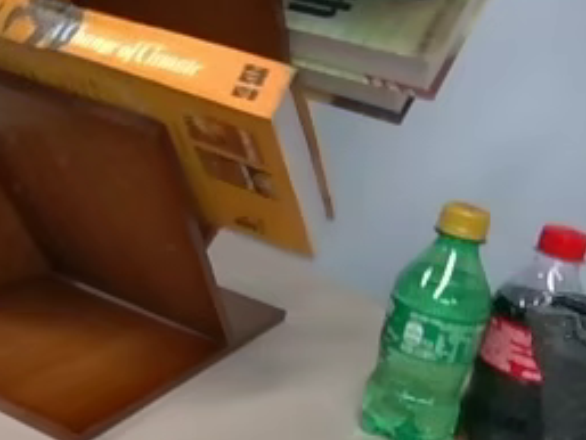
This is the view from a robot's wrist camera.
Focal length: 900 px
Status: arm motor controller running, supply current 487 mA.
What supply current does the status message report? 487 mA
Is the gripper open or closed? No gripper is clearly visible
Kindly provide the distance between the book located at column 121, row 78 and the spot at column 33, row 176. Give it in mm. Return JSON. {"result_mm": 163}
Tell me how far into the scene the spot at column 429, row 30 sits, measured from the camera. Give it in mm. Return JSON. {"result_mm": 556}
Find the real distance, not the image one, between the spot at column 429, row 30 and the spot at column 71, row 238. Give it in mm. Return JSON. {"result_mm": 274}
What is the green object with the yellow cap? A plastic bottle
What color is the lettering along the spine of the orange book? White
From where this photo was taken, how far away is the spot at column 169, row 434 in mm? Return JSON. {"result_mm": 515}
